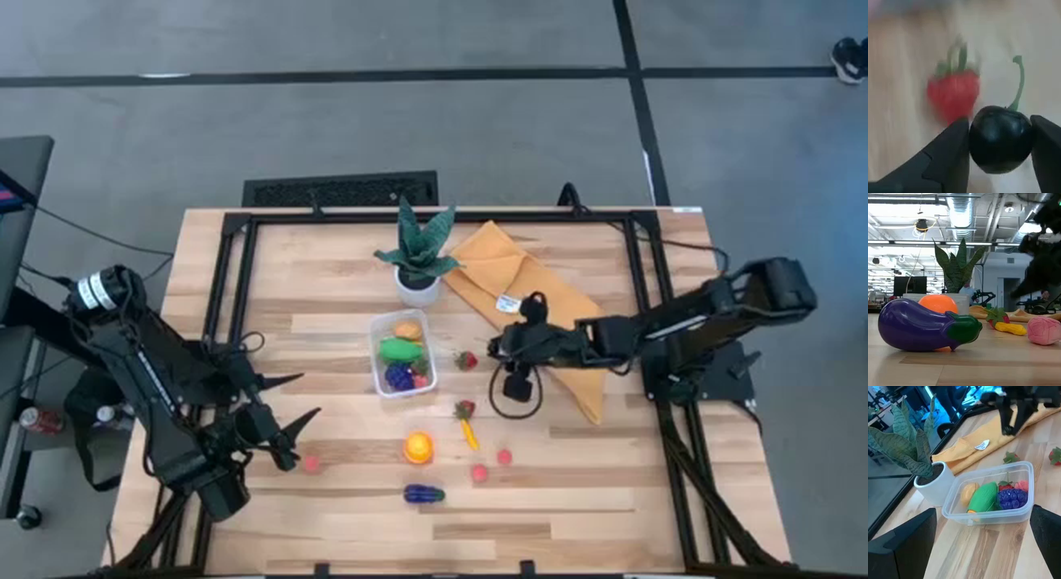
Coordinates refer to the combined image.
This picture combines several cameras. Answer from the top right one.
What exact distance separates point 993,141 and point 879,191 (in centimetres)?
6.4

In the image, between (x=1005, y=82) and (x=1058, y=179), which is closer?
(x=1058, y=179)

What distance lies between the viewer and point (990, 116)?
100 mm

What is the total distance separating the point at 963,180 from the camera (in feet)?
0.281

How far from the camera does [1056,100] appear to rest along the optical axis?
18.3 centimetres

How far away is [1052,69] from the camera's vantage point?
19.5 centimetres

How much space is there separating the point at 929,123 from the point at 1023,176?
0.066 m

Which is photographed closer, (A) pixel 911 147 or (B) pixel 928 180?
(B) pixel 928 180

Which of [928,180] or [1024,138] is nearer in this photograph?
[928,180]

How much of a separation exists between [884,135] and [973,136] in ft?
0.270

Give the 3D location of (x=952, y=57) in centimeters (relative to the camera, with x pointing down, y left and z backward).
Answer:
(-2.8, 0.8, -19.3)

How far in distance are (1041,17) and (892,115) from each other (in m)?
0.142

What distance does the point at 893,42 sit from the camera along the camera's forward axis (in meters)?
0.194

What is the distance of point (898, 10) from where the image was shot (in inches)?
8.14

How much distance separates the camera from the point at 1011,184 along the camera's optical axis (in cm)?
15.7

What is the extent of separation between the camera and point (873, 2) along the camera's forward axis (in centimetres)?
18.6

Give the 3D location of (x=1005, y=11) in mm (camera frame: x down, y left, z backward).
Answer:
(-71, -35, -217)
